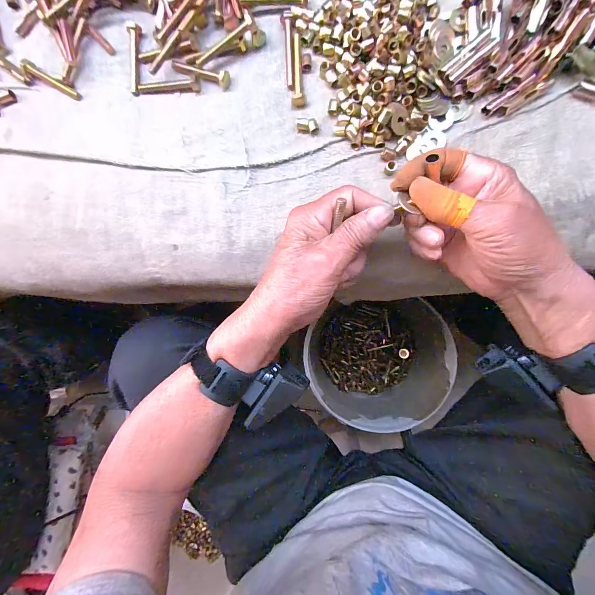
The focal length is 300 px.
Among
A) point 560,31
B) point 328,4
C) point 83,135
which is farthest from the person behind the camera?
point 83,135

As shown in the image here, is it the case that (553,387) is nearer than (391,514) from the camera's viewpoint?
Yes

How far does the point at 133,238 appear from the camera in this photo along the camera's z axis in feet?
0.958

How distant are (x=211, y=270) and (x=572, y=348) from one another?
0.301 meters

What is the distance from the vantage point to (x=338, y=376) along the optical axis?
2.335 ft

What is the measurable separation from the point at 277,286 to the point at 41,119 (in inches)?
13.03

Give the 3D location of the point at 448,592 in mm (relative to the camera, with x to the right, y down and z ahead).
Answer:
(122, 239, 242)

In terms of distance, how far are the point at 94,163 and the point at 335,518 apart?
45.1 centimetres

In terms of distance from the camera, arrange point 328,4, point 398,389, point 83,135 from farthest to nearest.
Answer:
point 398,389 > point 83,135 > point 328,4

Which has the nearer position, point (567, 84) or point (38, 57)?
point (567, 84)

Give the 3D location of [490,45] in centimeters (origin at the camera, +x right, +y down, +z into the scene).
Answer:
(16.6, -21.7, 25.6)

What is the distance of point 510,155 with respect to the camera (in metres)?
0.261

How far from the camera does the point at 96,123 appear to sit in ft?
1.019

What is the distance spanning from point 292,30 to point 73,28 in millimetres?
231

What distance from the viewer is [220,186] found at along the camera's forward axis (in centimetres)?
29.4

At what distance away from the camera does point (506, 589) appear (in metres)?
0.267

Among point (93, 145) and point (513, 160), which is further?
point (93, 145)

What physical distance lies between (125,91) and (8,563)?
731mm

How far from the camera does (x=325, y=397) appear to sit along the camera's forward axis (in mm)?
706

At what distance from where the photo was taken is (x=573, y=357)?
0.217m

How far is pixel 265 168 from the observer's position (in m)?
0.292

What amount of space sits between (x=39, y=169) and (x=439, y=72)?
40.3 centimetres

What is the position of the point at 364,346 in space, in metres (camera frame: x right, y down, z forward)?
(0.159, 0.116, 0.709)
